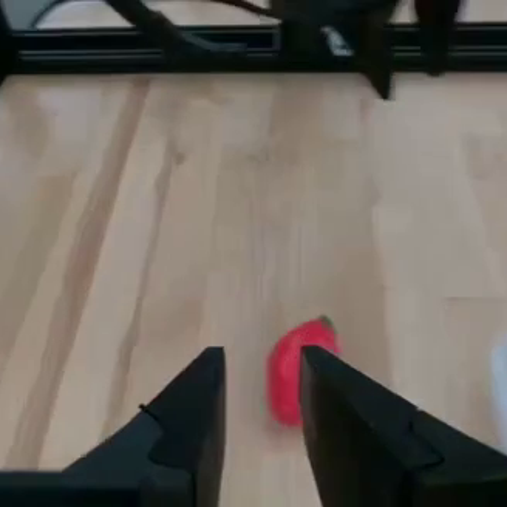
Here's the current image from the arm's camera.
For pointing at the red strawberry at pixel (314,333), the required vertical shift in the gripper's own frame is down.
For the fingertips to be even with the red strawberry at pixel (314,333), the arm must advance 19.5 centimeters.
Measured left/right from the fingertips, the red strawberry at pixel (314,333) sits 5.5 centimeters right.
